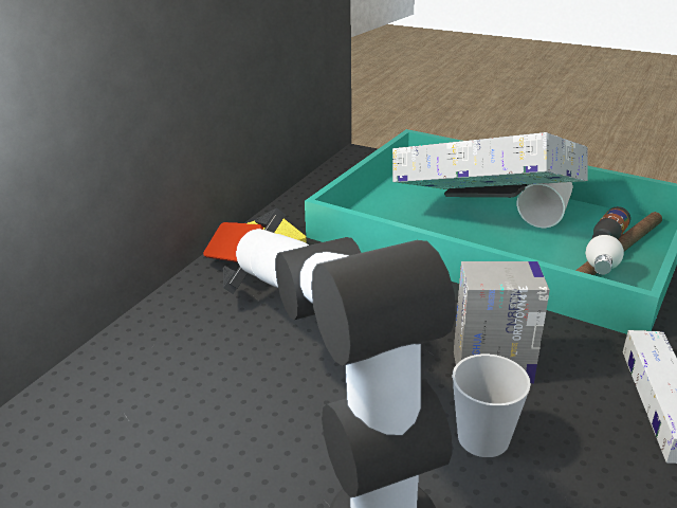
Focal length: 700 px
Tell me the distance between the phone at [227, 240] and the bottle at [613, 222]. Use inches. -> 25.5 in
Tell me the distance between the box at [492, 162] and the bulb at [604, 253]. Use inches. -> 8.9 in
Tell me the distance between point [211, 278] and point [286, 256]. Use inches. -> 13.8 in
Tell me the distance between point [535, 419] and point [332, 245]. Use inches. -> 13.4 in
